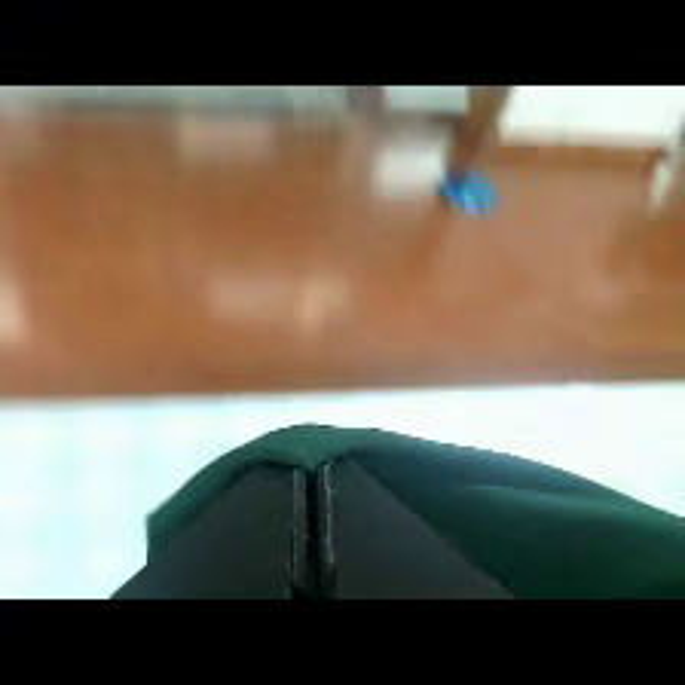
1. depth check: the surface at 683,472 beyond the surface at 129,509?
Yes
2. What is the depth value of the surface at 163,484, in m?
Around 0.758 m
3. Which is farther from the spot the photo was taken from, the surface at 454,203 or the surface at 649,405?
The surface at 454,203
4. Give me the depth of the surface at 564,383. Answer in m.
Around 0.971 m
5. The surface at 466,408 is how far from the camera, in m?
Around 0.908 m
